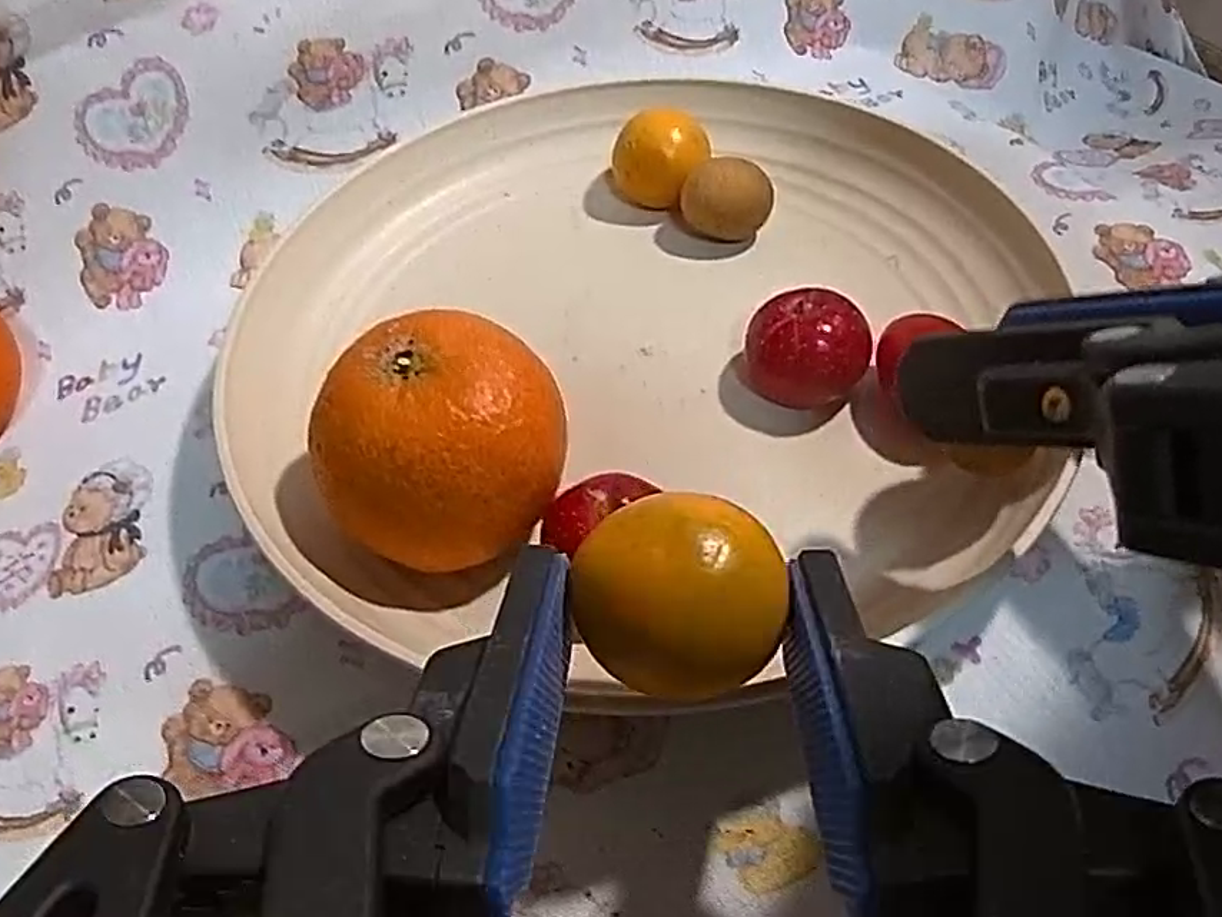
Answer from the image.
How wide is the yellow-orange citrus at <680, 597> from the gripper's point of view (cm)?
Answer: Maybe 2.8 cm.
